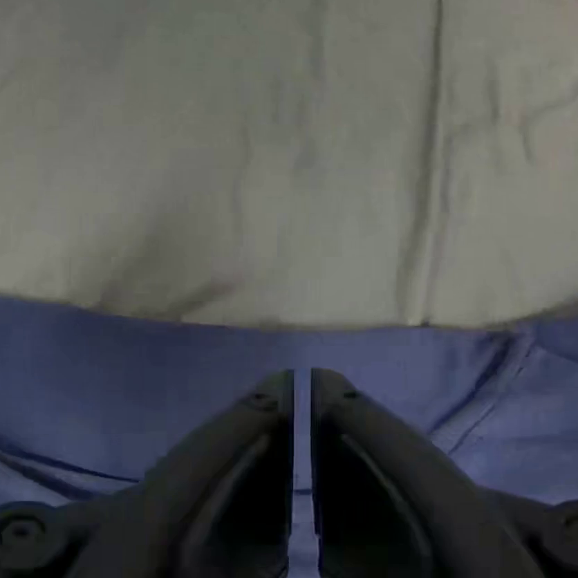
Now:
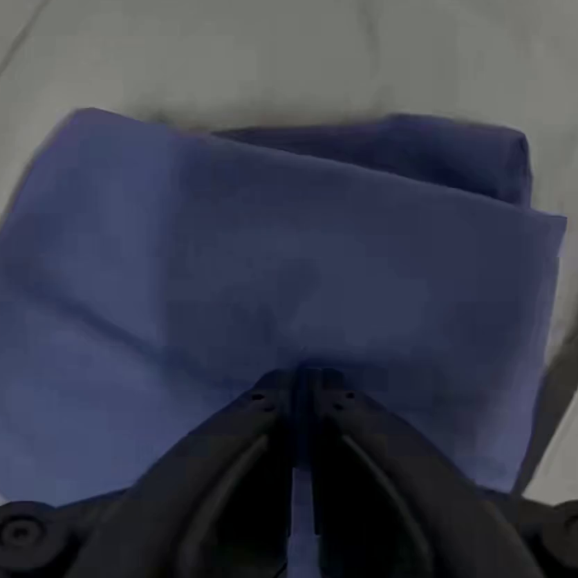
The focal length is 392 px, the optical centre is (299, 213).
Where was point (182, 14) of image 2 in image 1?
[99, 180]
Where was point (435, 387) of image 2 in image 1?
hidden
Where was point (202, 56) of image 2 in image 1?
[117, 221]
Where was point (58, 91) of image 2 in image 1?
out of view
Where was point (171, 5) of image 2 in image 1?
[90, 169]
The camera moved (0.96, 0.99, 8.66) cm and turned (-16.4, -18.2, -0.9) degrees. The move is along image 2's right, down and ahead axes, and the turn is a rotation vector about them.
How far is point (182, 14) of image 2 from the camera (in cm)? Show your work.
Match in image 1: (99, 180)
Lens distortion: too large to triangulate
Depth: about 21.8 cm
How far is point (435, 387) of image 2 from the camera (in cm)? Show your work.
Match in image 1: hidden, so can't triangulate
Depth: about 9.5 cm
